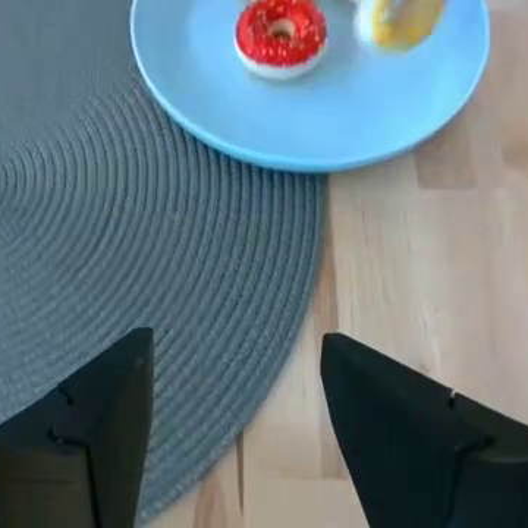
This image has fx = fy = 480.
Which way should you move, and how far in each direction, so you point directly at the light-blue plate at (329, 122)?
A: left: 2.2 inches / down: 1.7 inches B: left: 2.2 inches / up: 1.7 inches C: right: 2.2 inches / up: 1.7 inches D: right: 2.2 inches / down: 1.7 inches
C
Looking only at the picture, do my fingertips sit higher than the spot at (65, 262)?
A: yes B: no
B
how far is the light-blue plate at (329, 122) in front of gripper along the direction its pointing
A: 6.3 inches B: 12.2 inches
A
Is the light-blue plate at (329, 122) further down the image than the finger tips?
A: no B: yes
A
